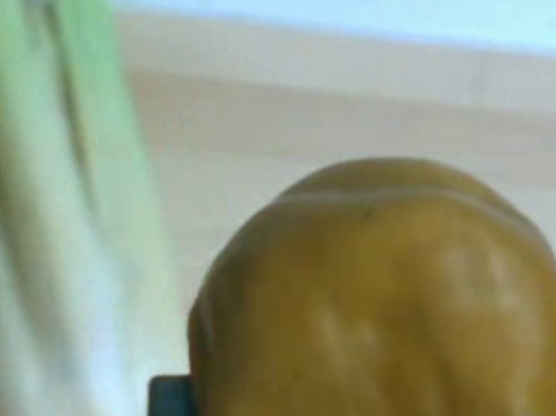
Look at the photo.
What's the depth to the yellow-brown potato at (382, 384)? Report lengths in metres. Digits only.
0.144
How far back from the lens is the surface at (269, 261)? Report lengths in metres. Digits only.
0.149
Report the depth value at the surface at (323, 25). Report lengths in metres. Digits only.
0.417
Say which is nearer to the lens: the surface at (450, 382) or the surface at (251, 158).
surface at (450, 382)
